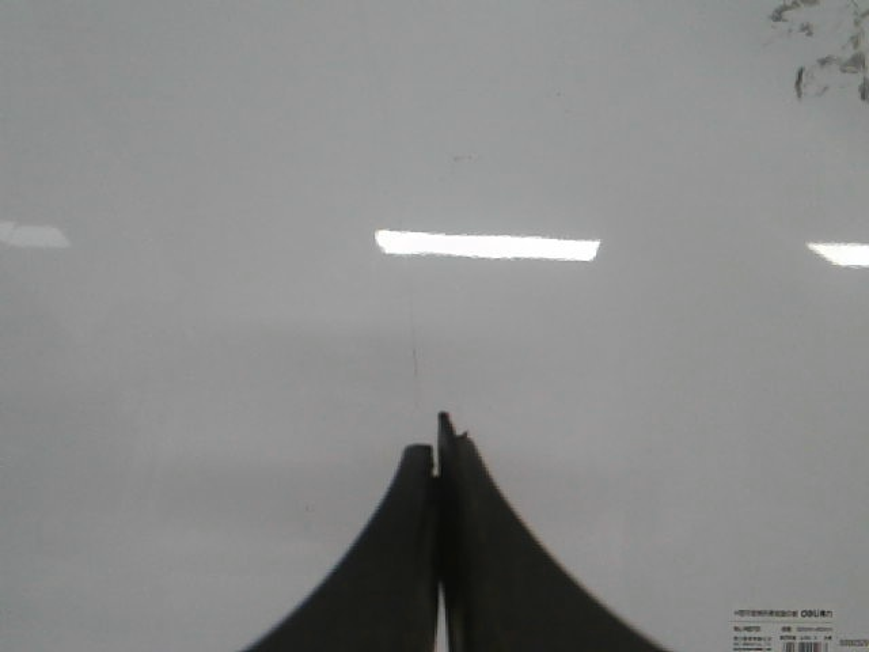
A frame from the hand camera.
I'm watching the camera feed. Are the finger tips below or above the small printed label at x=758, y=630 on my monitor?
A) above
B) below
A
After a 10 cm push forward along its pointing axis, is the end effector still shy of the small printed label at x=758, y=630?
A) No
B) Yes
B
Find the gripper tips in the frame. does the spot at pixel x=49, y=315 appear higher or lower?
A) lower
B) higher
B
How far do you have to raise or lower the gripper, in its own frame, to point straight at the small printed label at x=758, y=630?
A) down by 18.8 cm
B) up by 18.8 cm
A
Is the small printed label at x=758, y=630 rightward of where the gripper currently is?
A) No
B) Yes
B
